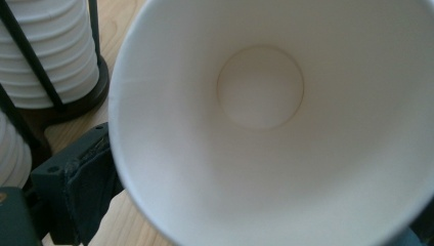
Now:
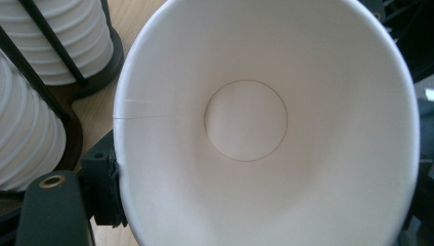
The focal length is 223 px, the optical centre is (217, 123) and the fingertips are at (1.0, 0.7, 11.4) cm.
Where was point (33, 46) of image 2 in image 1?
[10, 67]
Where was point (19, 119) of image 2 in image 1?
out of view
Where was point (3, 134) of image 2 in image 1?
out of view
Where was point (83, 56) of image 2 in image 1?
[65, 82]
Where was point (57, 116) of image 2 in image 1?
[25, 141]
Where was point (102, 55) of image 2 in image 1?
[86, 82]
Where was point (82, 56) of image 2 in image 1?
[64, 82]
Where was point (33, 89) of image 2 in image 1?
[2, 113]
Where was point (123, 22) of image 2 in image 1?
[113, 50]
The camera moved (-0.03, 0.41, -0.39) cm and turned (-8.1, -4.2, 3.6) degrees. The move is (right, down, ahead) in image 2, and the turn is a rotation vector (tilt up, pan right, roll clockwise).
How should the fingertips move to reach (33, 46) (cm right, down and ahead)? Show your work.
In image 1: (10, 67)
Lens distortion: small
Without the rotation = (10, 67) rotated by (8.1, 4.2, -3.6) degrees = (27, 49)
Shift in x = 27 − 33 = -6 px, too small to triangulate
Estimated depth ≈ 15.6 cm
Right of the camera = (x − centre x) × depth ÷ focal length = (33 − 217) × 15.6 ÷ 223 = -12.9 cm
Down from the camera = (y − centre y) × depth ÷ focal length = (46 − 123) × 15.6 ÷ 223 = -5.4 cm
From the fingertips = (right, down, depth) − fingertips = (-12.9, -5.4, 15.6) − (1.0, 0.7, 11.4) = (-13.9, -6.1, 4.2) cm
Between the fingers? no
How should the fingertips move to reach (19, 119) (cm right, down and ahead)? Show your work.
In image 1: out of view, so can't triangulate
Estimated depth ≈ 12.6 cm
Right of the camera = (x − centre x) × depth ÷ focal length = (19 − 217) × 12.6 ÷ 223 = -11.2 cm
Down from the camera = (y − centre y) × depth ÷ focal length = (119 − 123) × 12.6 ÷ 223 = -0.2 cm
From the fingertips = (right, down, depth) − fingertips = (-11.2, -0.2, 12.6) − (1.0, 0.7, 11.4) = (-12.2, -0.9, 1.2) cm
Between the fingers? no
